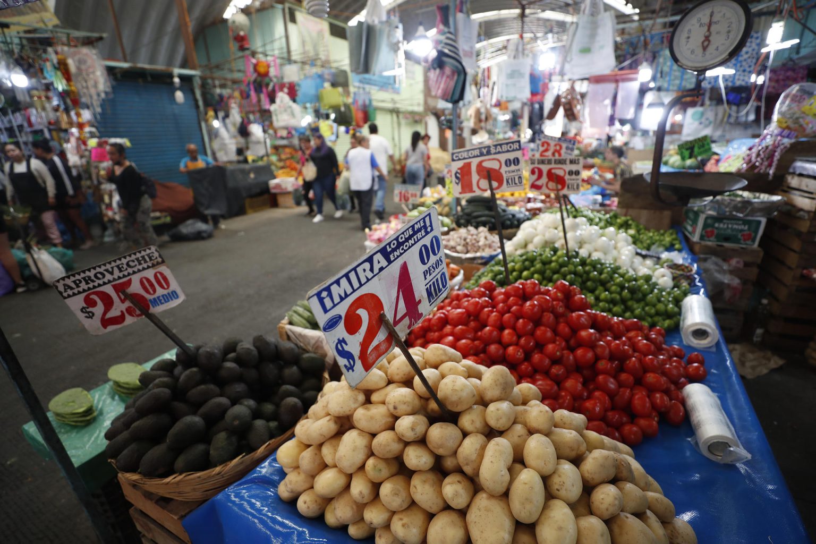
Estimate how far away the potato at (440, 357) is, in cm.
145.3
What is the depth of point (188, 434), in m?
1.592
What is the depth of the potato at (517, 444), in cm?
116.7
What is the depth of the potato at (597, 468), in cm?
113.5
